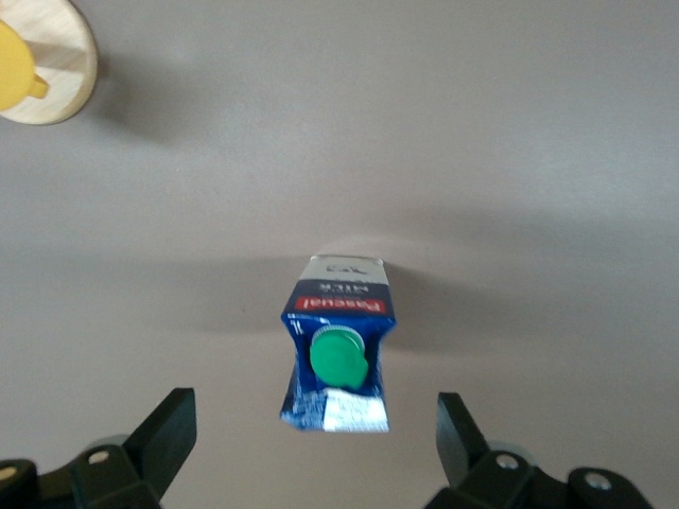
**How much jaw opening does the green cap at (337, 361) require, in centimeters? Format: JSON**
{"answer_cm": 3.0}

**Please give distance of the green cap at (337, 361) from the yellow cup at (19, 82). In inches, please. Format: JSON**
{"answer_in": 11.6}

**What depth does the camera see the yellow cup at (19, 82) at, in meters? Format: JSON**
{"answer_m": 0.288}

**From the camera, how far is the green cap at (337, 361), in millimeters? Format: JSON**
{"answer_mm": 236}

